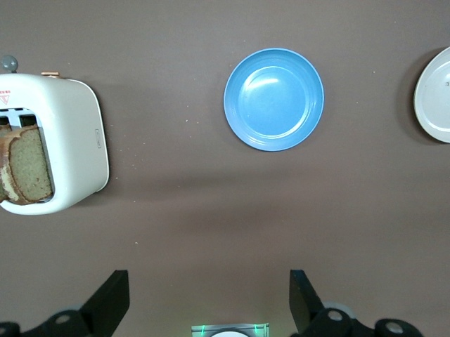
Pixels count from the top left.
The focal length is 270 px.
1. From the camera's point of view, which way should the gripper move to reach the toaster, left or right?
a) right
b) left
b
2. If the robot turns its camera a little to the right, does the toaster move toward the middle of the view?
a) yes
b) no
b
